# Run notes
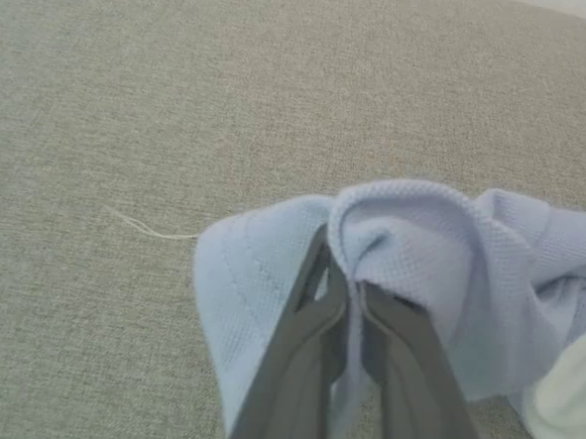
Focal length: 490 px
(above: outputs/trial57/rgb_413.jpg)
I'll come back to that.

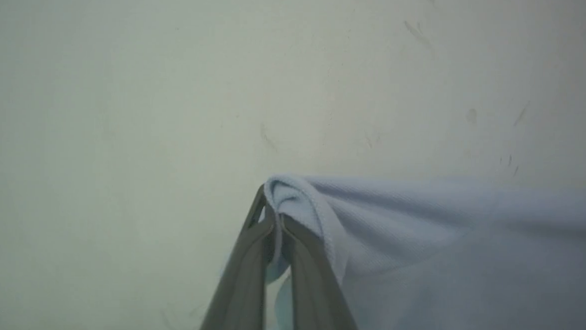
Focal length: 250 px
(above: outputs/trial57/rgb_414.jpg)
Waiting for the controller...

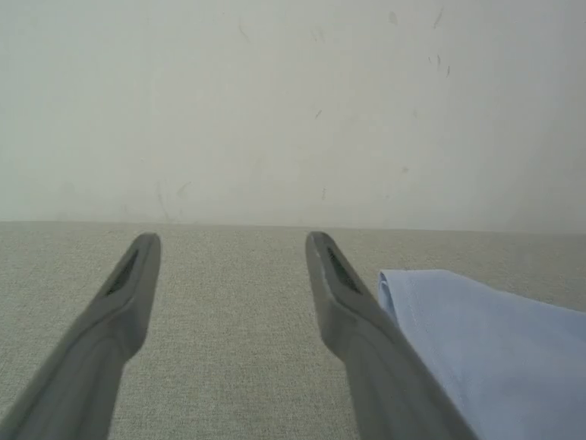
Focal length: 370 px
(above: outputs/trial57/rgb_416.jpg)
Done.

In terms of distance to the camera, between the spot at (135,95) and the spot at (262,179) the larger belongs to the spot at (262,179).
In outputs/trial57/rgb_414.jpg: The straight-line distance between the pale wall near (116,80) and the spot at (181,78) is 5cm.
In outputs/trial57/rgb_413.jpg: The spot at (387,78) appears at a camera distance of 28cm.
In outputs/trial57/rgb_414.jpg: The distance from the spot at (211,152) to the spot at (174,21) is 12cm.
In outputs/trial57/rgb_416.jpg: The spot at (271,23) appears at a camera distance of 49cm.
